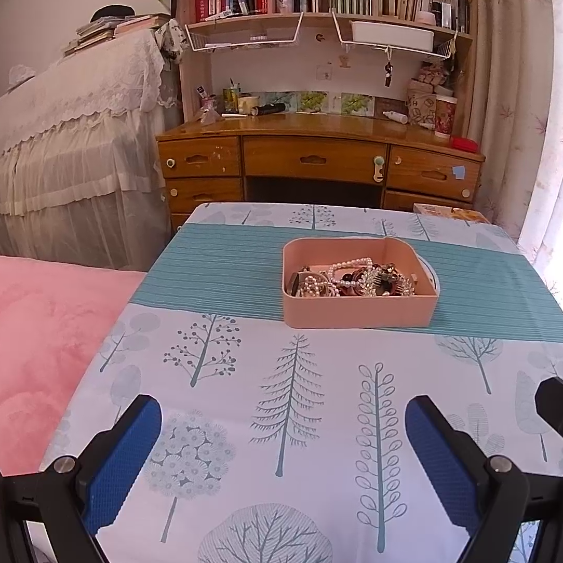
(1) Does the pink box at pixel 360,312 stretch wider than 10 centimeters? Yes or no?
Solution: yes
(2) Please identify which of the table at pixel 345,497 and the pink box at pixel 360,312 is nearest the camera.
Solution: the table
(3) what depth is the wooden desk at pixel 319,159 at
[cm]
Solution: 101.0 centimeters
